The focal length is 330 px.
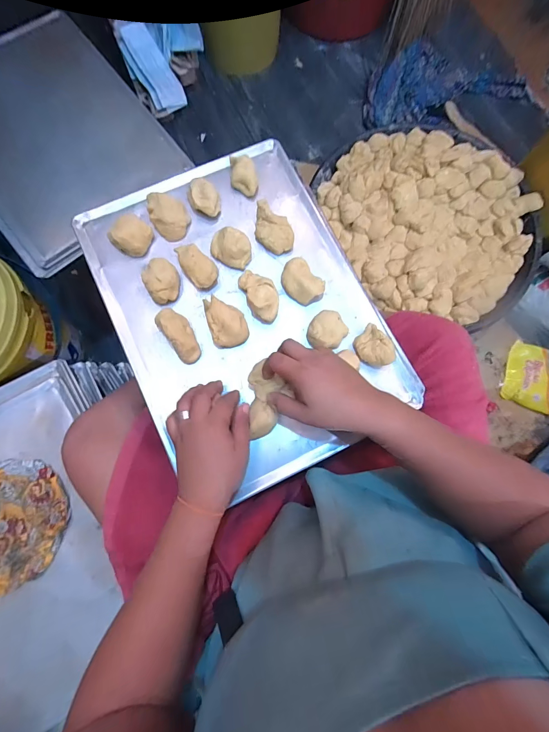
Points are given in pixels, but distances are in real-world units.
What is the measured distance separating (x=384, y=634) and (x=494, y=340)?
34.37 inches

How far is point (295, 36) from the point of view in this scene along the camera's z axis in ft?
3.457

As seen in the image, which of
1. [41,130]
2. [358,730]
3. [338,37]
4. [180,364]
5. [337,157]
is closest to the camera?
[358,730]

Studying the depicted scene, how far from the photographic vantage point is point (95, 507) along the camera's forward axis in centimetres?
44.8

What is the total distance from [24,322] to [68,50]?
509 mm

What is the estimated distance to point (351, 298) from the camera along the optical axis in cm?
45.3

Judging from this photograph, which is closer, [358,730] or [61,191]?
[358,730]

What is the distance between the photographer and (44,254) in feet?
1.831

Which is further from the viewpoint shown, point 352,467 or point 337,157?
point 337,157

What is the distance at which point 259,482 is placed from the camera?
408 mm

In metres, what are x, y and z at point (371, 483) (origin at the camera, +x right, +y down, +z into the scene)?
(0.130, 0.157, 0.436)

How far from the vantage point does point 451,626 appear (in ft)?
0.686

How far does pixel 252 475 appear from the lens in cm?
40.7

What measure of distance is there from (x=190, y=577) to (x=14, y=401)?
455mm

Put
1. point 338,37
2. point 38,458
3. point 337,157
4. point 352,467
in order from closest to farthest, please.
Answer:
point 352,467 < point 38,458 < point 337,157 < point 338,37

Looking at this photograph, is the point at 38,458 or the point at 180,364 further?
the point at 38,458

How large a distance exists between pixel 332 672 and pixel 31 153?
84.4 cm

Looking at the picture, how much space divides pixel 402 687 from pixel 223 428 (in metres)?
0.241

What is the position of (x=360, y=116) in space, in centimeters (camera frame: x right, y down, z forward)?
(26.8, -77.4, 101.2)

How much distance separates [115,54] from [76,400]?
29.97 inches

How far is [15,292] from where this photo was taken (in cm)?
56.8

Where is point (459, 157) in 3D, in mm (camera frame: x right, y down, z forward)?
(439, -493, 773)

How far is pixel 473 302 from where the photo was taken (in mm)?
739
